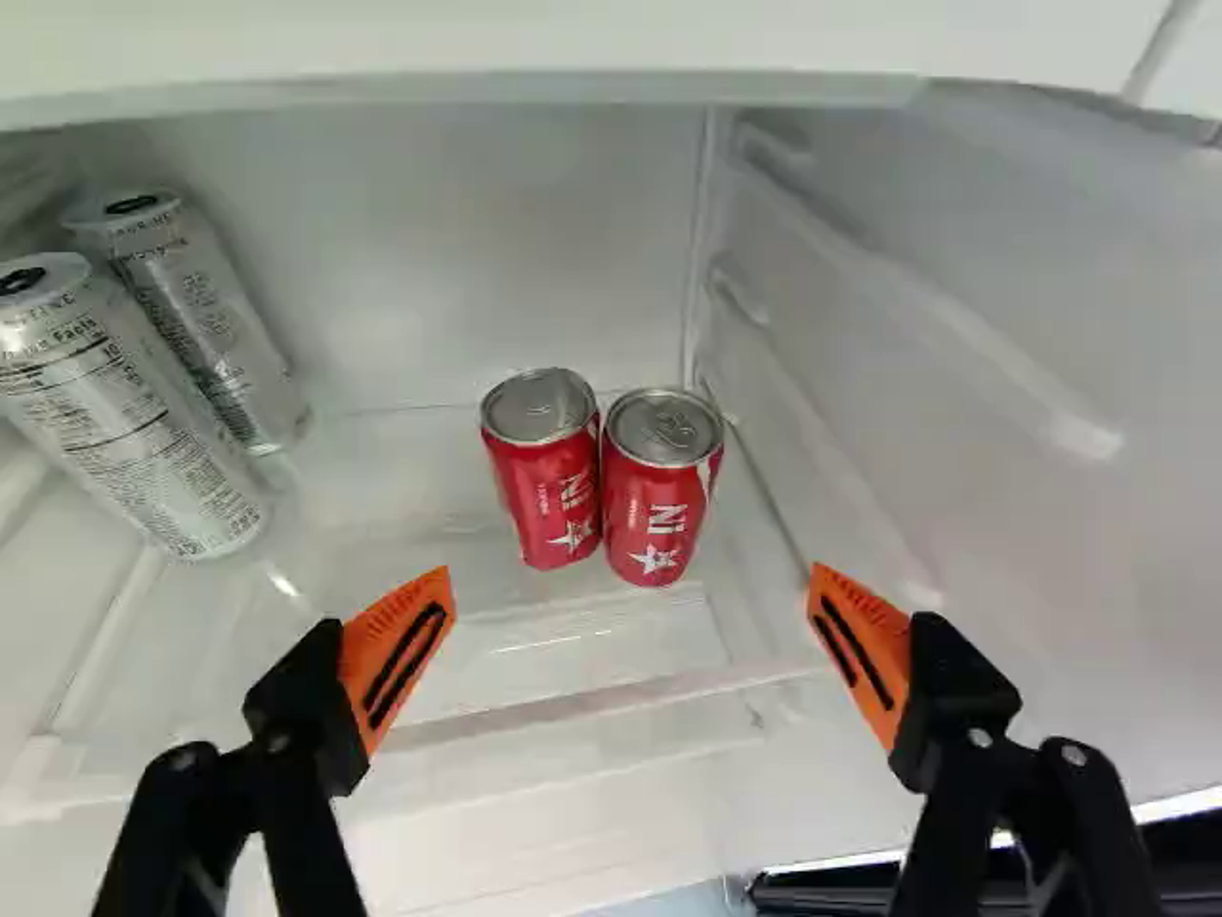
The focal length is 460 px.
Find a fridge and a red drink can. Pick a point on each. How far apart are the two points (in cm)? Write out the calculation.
Fridge: at (936, 295), depth ≈ 16.1 cm
Red drink can: at (663, 438), depth ≈ 20.7 cm
Gap in the image plane ≈ 10.5 cm
Depth gap = 20.7 − 16.1 = 4.6 cm
Straight-line distance = √(gap in the image plane² + depth gap²) = √(10.5² + 4.6²) = 11.5 cm
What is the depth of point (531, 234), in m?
0.317
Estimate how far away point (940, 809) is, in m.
0.090
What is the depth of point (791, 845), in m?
0.353
